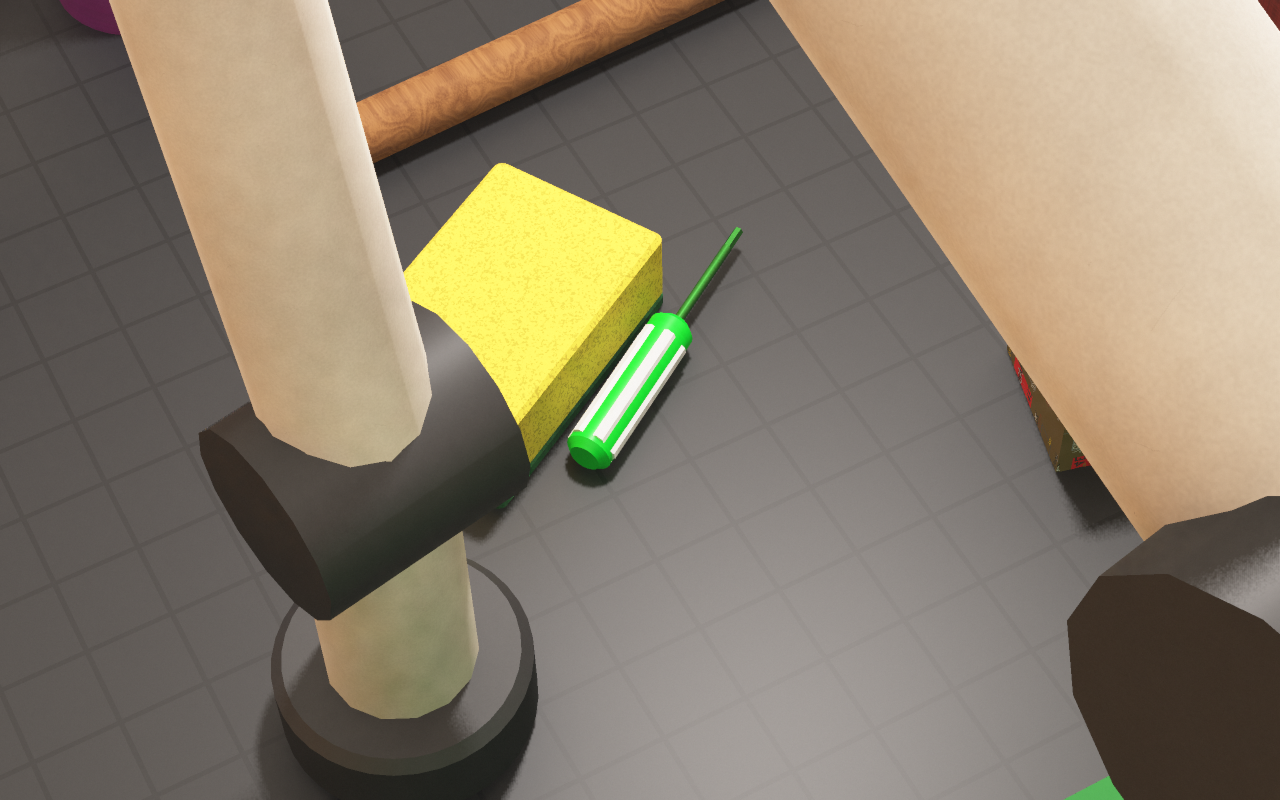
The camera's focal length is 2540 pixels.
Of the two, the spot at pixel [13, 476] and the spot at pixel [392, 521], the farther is the spot at pixel [13, 476].
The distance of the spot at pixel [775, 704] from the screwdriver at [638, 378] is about 14 cm.
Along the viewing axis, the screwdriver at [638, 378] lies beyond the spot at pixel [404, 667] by 13 cm.
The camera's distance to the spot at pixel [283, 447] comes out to 72 cm.
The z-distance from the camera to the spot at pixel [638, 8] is 104 cm.
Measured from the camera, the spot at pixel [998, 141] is 31 cm away.
